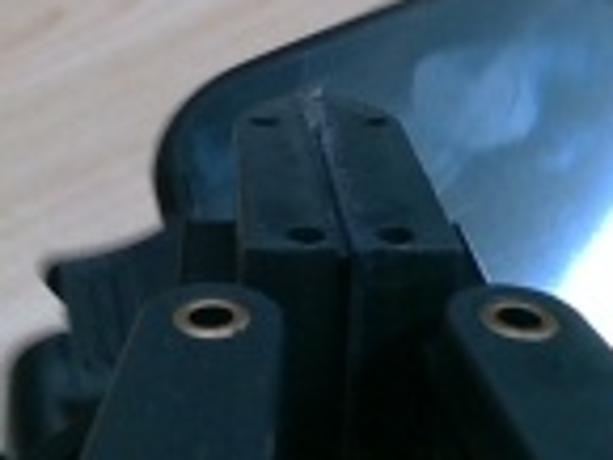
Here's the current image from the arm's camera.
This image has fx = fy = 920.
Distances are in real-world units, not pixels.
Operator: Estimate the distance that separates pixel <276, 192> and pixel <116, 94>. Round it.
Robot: Approximately 0.19m
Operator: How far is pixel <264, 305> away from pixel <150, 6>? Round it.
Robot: Approximately 0.24m
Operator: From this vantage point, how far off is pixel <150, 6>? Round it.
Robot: Approximately 0.30m
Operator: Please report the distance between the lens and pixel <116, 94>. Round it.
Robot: Approximately 0.27m
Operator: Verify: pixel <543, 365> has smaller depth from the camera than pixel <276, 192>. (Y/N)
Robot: Y
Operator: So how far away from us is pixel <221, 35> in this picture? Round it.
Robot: Approximately 0.29m
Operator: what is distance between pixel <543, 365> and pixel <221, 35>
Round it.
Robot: Approximately 0.24m
